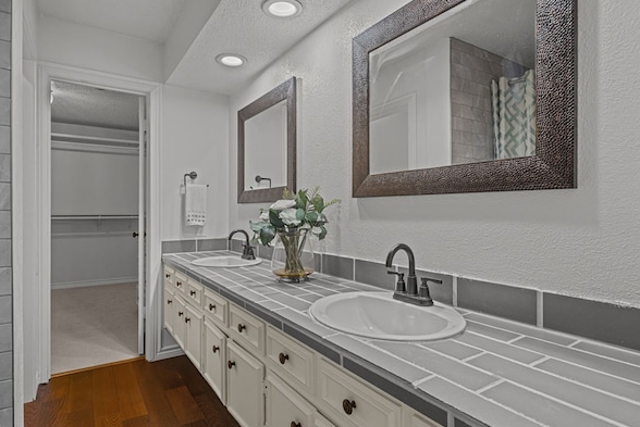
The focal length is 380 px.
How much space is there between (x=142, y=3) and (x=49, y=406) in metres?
2.43

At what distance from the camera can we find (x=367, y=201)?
1621mm

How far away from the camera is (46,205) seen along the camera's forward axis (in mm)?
2462

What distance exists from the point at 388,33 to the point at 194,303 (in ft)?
5.42

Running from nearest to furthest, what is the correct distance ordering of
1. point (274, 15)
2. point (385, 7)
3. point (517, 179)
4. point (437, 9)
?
point (517, 179)
point (437, 9)
point (385, 7)
point (274, 15)

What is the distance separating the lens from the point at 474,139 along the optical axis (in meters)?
1.18

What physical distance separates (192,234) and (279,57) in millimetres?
1458

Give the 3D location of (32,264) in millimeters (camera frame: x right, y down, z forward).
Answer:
(-1738, 308, 2328)

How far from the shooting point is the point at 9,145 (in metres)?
1.38

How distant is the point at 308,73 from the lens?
204cm

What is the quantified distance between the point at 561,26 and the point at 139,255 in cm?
299

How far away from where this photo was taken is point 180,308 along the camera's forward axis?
7.78ft

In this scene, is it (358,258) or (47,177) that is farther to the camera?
(47,177)

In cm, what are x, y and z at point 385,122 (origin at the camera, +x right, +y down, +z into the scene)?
(26, -37, 152)

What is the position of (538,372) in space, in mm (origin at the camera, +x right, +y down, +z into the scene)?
(427, 310, 749)

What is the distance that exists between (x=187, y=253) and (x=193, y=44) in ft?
4.83

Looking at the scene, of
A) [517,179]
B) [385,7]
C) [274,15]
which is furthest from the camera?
[274,15]

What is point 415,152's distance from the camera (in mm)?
1389

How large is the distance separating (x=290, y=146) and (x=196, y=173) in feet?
3.52

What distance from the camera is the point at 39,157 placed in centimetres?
240

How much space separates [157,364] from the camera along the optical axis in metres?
2.78

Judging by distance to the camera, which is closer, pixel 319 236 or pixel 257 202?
pixel 319 236

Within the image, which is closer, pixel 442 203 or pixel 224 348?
pixel 442 203
